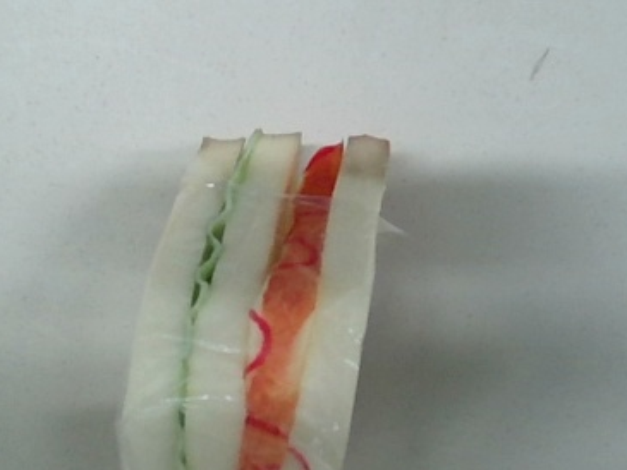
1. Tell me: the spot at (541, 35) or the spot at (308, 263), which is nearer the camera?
The spot at (308, 263).
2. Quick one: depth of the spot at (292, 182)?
About 16.9 cm.
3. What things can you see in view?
A sandwich, clear plastic film, a pale surface
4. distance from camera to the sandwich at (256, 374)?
About 11.8 cm.
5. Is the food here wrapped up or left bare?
Wrapped
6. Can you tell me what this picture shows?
It shows a layered sandwich in clear plastic film, with green and orange-red fillings, on a pale surface.
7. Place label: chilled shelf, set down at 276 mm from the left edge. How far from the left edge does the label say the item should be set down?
The label says 276 mm from the left edge.
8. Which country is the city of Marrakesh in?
Morocco
